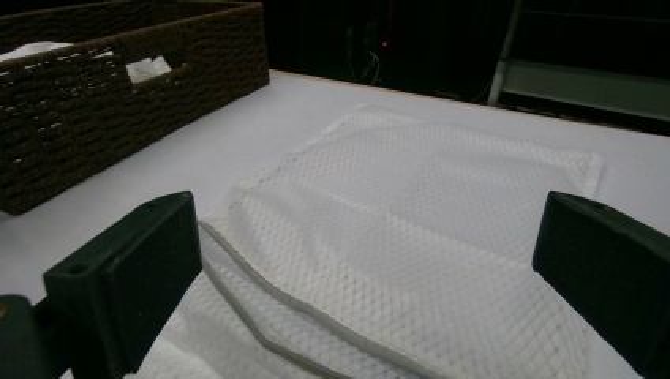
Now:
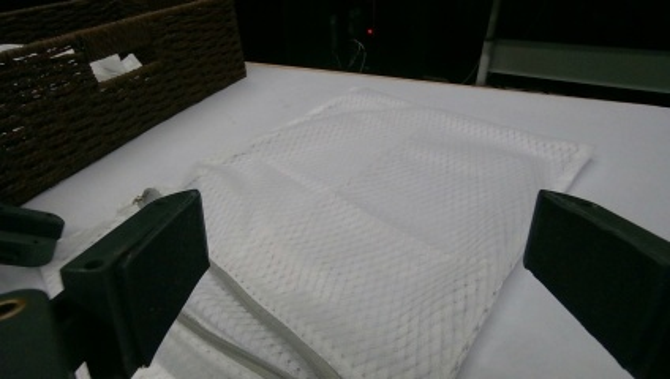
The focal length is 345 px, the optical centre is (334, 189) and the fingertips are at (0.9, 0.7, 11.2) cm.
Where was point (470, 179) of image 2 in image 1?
[509, 190]
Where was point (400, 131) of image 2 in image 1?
[423, 148]
